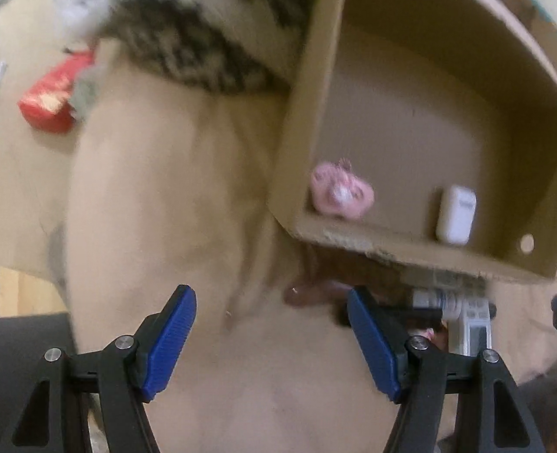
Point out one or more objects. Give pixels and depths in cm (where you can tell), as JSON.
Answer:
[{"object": "furry black-and-cream garment", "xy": [205, 39], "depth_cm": 16.7}, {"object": "red package", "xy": [51, 100]}, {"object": "white earbud case", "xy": [456, 215], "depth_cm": 20.6}, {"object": "white remote", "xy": [472, 325], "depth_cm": 17.7}, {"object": "pink charm", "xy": [339, 191], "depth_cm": 18.9}]

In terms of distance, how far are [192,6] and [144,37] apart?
2.25 inches

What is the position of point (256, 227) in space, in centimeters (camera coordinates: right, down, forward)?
(-1.5, 0.0, 18.9)

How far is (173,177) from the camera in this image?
0.600ft

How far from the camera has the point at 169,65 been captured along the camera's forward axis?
0.598ft

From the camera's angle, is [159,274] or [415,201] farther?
[415,201]

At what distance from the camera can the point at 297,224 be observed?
10.5 centimetres

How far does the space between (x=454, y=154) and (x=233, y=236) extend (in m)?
0.222

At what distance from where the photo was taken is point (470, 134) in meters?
0.216

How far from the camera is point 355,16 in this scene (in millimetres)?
169

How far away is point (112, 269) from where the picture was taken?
6.43 inches

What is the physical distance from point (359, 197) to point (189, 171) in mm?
130

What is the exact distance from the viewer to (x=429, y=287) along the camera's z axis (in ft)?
0.615

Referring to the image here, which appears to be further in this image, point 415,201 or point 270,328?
point 415,201

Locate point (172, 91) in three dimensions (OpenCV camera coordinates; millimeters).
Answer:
(-91, -114, 195)

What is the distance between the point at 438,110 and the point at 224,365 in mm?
286

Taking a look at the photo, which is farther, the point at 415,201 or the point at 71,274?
the point at 415,201

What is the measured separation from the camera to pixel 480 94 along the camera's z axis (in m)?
0.210
